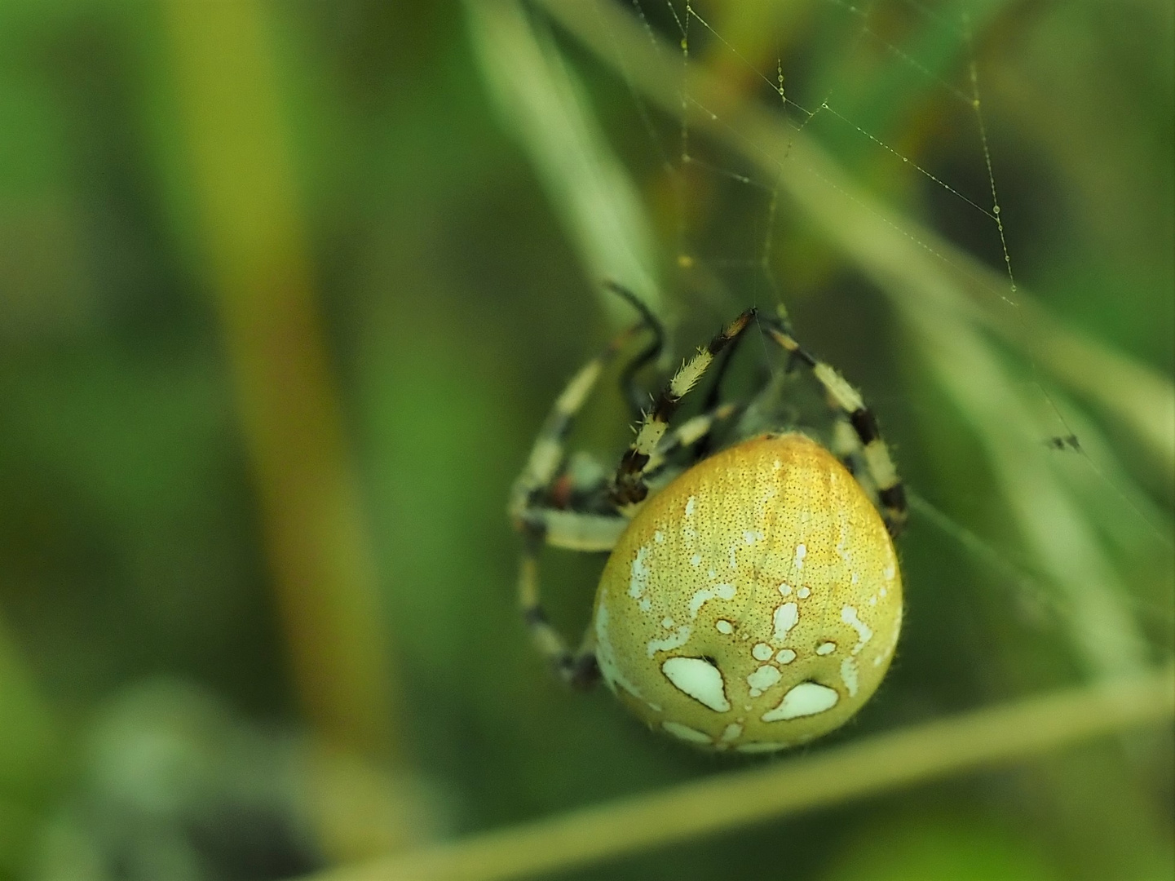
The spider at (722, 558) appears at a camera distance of 5.7 cm.
